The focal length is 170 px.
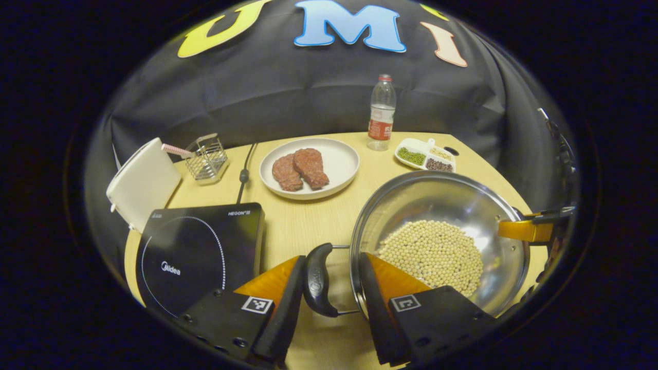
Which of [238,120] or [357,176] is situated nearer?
[357,176]

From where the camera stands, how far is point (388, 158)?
0.387 meters

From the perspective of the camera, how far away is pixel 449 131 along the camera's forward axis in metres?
0.528

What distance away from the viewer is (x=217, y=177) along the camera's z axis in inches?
13.42

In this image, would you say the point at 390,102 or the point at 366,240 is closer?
the point at 366,240

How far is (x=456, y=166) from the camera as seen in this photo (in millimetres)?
347

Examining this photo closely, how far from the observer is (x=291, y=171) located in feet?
1.093

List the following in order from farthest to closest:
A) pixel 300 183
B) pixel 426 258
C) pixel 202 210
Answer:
pixel 300 183
pixel 202 210
pixel 426 258

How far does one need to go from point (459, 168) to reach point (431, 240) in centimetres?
29.3

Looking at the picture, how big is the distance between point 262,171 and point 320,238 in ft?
0.650

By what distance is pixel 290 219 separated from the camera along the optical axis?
0.260m

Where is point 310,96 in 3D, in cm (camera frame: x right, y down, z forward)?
(-5.5, -31.3, 43.0)

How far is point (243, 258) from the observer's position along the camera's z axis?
14.8 cm

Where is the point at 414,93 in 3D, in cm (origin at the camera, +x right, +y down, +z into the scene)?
(30.0, -37.1, 42.2)

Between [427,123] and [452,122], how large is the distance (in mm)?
143

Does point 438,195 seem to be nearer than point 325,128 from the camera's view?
Yes

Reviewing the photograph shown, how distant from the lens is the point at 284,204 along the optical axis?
0.286 meters

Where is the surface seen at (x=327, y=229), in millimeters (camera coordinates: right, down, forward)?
(-2, 74, 242)

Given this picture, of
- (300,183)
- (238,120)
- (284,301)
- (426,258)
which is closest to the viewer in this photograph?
(284,301)

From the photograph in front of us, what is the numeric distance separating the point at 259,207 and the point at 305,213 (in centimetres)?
8.2

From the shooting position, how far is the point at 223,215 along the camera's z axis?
199mm

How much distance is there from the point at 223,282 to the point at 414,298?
177 mm

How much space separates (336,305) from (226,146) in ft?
1.942
